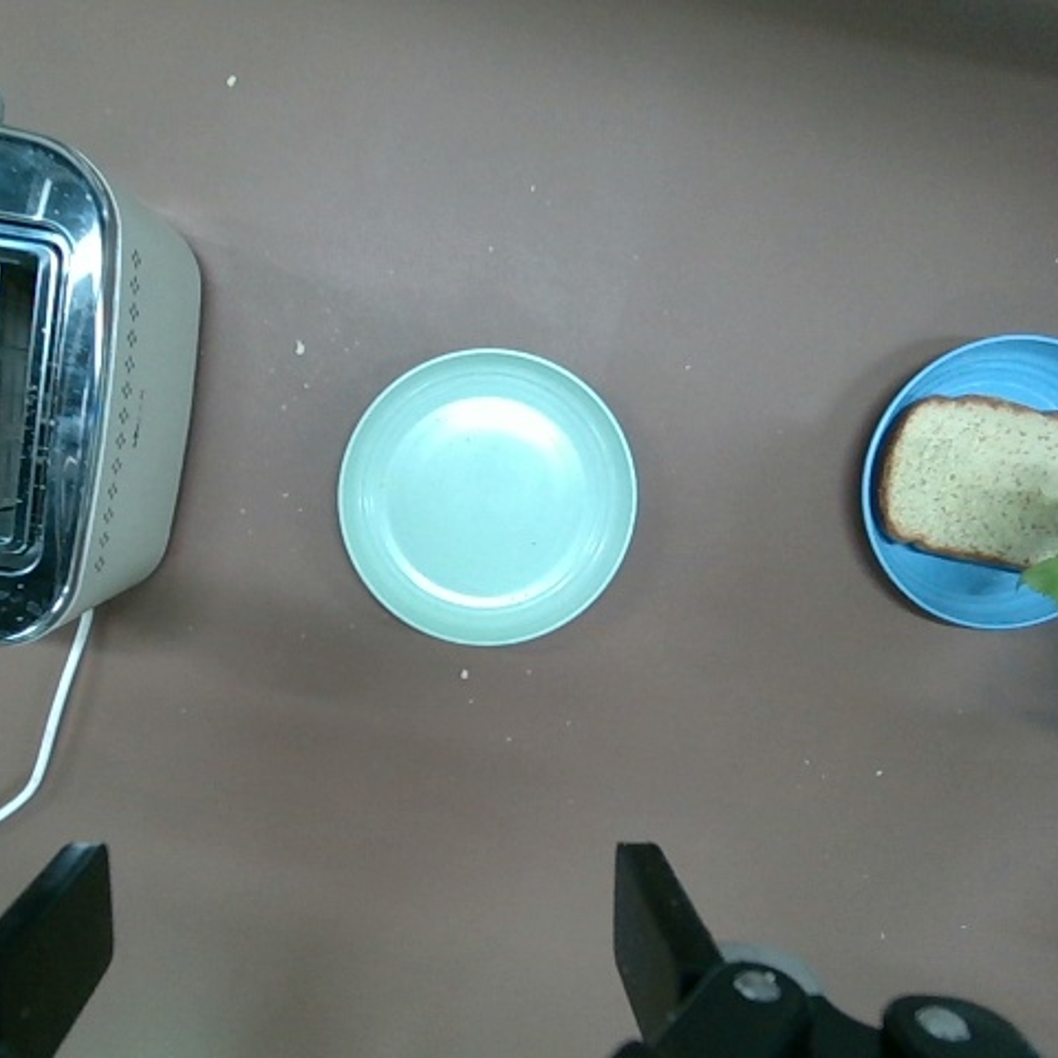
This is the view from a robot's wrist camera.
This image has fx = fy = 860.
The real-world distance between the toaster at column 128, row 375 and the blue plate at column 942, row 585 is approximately 54.7 cm.
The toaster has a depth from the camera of 43.8 cm.
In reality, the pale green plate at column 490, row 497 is 20.0 cm wide.
